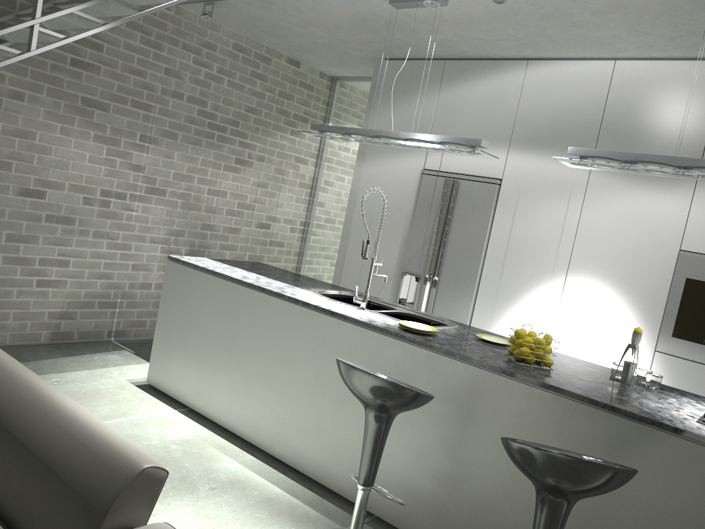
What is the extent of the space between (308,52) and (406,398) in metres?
4.50

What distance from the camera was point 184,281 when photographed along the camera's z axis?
14.1 feet

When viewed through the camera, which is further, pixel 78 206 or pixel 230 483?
pixel 78 206

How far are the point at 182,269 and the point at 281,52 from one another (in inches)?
118

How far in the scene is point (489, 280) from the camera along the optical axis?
16.1 ft

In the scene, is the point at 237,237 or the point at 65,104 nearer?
the point at 65,104

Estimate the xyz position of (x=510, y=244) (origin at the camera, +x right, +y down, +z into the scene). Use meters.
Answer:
(1.25, -0.15, 4.82)

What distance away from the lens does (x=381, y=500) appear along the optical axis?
317cm

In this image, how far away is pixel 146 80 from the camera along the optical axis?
520 cm

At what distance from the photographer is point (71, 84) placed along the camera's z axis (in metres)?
4.74

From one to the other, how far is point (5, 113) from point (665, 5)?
438 centimetres

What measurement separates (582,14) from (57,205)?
4.05m

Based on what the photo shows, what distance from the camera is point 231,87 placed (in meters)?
5.89

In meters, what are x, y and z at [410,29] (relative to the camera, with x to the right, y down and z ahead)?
(0.45, -1.81, 4.70)

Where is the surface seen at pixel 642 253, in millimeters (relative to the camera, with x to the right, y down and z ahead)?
(2007, -74, 4223)

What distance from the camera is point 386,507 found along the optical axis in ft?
10.3

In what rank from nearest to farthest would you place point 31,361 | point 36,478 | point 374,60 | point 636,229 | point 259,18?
point 36,478, point 636,229, point 31,361, point 259,18, point 374,60

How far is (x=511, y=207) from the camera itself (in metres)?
4.84

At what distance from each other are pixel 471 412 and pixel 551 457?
0.93m

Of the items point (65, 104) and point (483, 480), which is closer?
point (483, 480)

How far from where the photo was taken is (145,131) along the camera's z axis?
5.29 meters

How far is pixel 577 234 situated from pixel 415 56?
216 centimetres

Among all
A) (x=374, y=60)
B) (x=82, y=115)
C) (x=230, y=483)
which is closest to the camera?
(x=230, y=483)
